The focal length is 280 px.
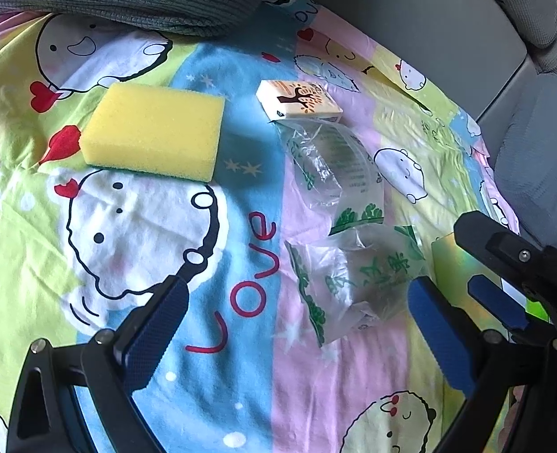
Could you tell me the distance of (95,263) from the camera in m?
0.130

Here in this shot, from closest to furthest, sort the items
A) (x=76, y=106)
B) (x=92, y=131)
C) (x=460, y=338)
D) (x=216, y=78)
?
(x=460, y=338) → (x=92, y=131) → (x=76, y=106) → (x=216, y=78)

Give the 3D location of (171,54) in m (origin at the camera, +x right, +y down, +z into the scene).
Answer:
(-0.114, -0.169, 0.222)

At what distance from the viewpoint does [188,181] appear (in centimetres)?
17.9

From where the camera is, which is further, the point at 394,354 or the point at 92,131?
the point at 394,354

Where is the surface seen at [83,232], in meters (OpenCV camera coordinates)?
(-0.115, 0.006, 0.131)

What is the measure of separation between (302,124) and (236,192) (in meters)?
0.070

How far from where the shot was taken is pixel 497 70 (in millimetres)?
399

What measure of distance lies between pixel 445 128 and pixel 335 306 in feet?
1.584

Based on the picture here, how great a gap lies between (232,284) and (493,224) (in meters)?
0.145

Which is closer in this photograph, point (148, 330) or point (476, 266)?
point (148, 330)

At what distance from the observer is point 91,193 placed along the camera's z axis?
0.142 meters

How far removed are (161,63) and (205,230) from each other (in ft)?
0.581

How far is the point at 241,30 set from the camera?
11.69 inches

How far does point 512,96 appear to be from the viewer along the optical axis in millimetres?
432

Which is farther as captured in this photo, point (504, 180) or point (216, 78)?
point (504, 180)

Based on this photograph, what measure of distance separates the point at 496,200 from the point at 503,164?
91 mm

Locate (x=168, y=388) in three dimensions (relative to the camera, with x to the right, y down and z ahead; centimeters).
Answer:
(-6.2, 9.0, 12.2)

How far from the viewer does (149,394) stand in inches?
4.59

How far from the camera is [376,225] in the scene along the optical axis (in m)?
0.172

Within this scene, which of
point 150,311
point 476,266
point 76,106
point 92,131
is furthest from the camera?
point 476,266

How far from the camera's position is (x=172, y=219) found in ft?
0.539

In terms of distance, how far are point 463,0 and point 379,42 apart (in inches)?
8.51
